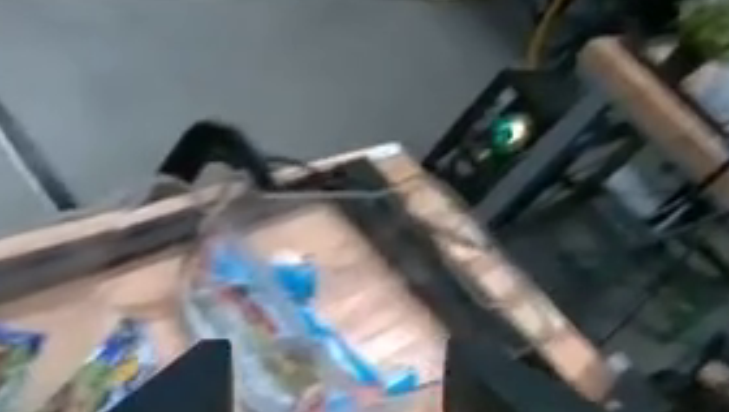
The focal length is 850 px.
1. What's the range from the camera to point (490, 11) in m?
Approximately 4.94 m
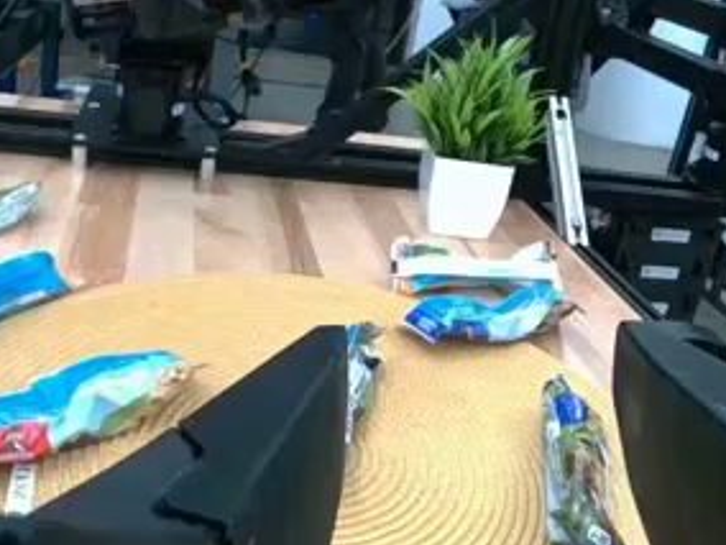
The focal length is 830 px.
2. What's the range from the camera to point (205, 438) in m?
Approximately 0.07 m
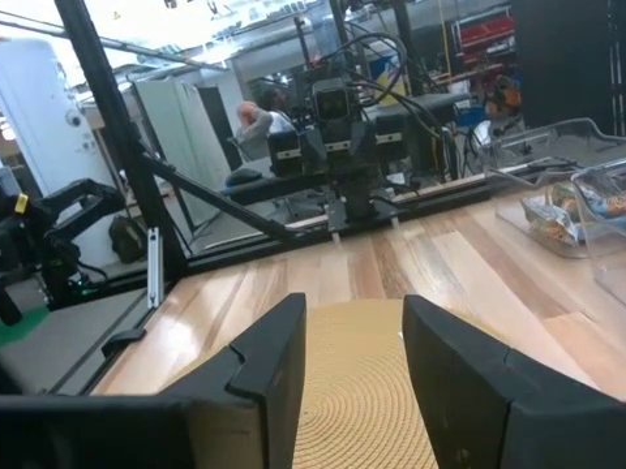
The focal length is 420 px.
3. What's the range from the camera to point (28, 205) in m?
Approximately 0.76 m
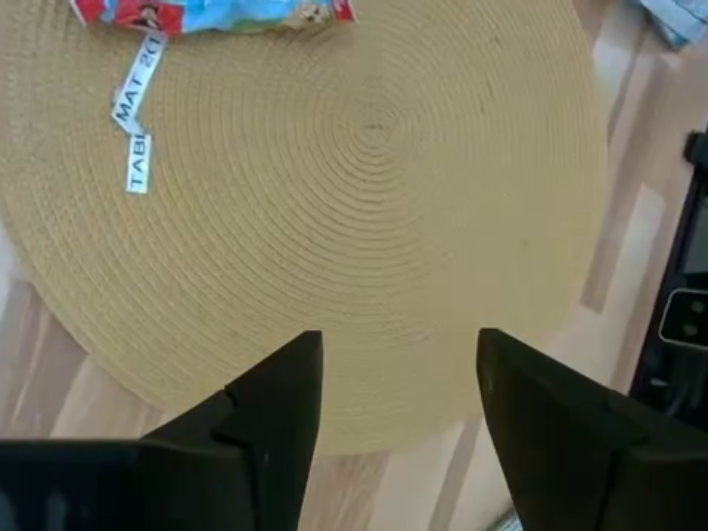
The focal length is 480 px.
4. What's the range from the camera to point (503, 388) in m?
Approximately 0.09 m
